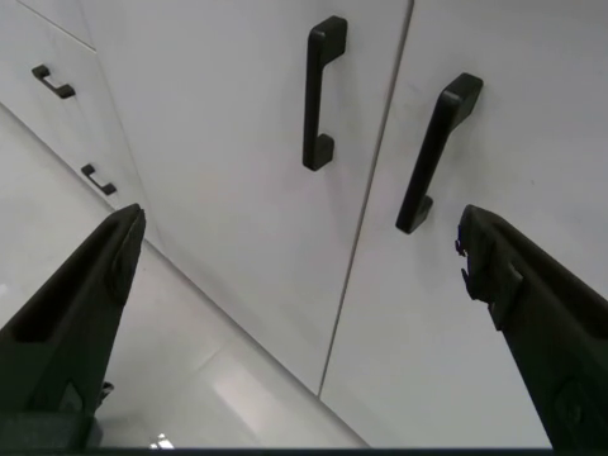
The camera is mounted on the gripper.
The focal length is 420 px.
> How far from the camera would you say the spot at pixel (514, 298) is?
a: 3.8 inches
b: 2.4 inches
c: 6.1 inches
a
> How far from the camera would you say the spot at pixel (150, 185) is?
a: 100.1 inches
b: 50.7 inches
c: 25.6 inches
c
> How far from the camera would you say the spot at pixel (167, 275) is?
a: 63.2 inches
b: 34.5 inches
c: 115.7 inches
b
> How far from the camera would you say the spot at pixel (289, 203) is?
a: 30.4 inches
b: 3.1 inches
c: 14.3 inches
d: 6.7 inches
c
> How far from the camera would you say the spot at pixel (343, 148) is?
a: 21.3 inches
b: 42.2 inches
c: 5.4 inches
d: 10.7 inches
d
> How far from the camera would you say the spot at pixel (359, 308) is?
a: 15.1 inches
b: 9.2 inches
a
> The spot at pixel (213, 132) to the spot at pixel (343, 148), how far?
a: 6.5 inches
b: 2.3 inches
c: 3.8 inches
d: 1.4 inches
a
> how far away is the spot at pixel (213, 132) from the camera in this shot
a: 15.2 inches
b: 10.0 inches
a
